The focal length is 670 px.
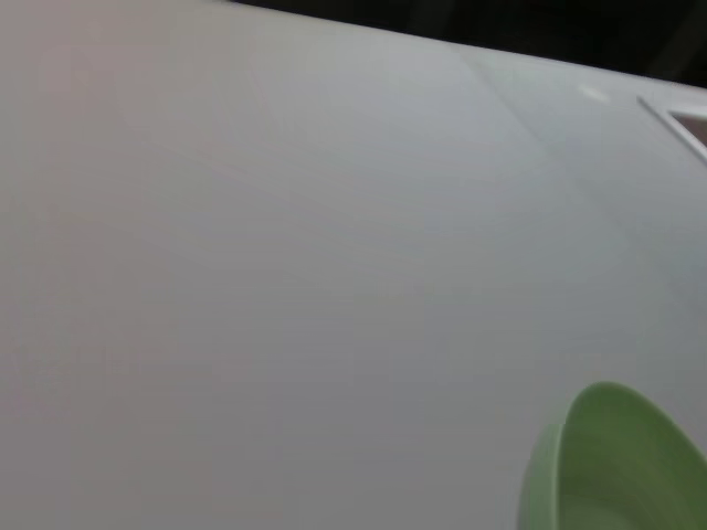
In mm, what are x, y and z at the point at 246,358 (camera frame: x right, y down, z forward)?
(-46, 42, 315)

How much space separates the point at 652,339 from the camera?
429 millimetres

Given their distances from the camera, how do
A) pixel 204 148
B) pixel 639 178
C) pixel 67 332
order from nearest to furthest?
pixel 67 332, pixel 204 148, pixel 639 178

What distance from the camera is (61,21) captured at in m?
0.49

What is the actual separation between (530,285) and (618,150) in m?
0.27

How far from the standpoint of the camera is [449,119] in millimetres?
566

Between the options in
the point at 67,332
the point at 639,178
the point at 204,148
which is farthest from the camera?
the point at 639,178

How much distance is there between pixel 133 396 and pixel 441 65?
18.84 inches

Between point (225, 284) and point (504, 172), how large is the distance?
27.1 centimetres

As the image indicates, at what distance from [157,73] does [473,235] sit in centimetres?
24.6

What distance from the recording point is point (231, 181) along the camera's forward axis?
0.41 meters

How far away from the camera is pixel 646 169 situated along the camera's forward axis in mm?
614

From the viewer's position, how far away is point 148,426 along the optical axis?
0.28 m

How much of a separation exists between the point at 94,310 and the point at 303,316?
10.0 centimetres

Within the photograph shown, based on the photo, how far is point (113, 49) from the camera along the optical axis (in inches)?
18.88

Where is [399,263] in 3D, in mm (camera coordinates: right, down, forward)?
(32, -3, 402)

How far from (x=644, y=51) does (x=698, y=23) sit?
126mm

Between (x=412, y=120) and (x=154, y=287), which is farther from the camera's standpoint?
(x=412, y=120)

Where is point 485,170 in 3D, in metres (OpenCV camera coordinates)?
(0.107, -0.075, 0.519)

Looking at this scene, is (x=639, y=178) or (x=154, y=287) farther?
(x=639, y=178)

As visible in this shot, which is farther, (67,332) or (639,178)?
(639,178)

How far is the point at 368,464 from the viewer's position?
29.4 cm

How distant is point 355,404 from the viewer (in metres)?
0.32
